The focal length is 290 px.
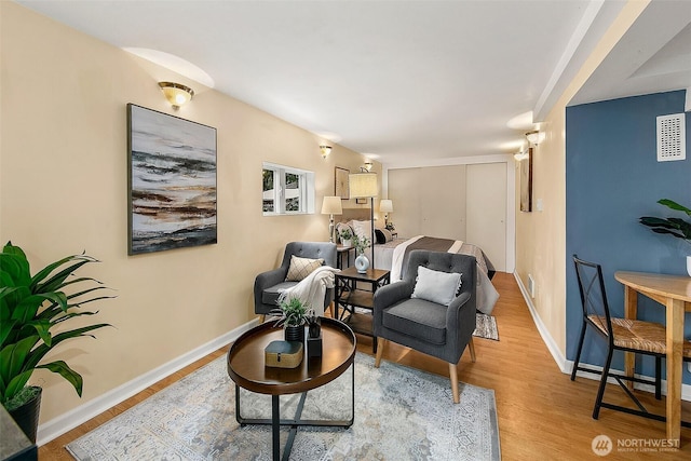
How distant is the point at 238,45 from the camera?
1.93m

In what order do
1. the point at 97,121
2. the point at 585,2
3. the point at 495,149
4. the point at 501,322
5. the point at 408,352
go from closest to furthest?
the point at 585,2, the point at 97,121, the point at 408,352, the point at 501,322, the point at 495,149

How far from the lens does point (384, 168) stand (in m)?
6.86

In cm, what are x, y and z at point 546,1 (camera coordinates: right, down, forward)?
(106, -121, 151)

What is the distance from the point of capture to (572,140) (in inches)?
87.4

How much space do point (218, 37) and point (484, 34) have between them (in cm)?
169

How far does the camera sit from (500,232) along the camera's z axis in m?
5.83

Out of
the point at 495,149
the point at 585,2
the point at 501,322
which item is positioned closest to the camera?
the point at 585,2

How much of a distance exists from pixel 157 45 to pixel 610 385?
4033 mm

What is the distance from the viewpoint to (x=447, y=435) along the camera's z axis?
5.41 ft

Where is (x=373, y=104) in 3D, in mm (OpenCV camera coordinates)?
(289, -1328, 3012)

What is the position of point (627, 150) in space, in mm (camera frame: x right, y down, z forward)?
(2037, -576, 2066)

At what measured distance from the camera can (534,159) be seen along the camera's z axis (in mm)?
3541

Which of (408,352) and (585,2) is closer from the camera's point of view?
(585,2)

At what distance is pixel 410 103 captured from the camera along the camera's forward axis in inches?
117

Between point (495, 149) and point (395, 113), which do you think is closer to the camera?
point (395, 113)

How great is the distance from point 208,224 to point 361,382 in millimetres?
1856

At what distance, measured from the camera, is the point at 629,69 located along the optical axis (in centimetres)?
166

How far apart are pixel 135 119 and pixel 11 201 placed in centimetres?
85

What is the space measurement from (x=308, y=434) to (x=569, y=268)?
2.27 meters

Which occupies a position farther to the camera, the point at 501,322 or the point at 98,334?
the point at 501,322

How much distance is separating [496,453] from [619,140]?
2266 mm

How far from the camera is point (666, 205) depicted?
184 centimetres
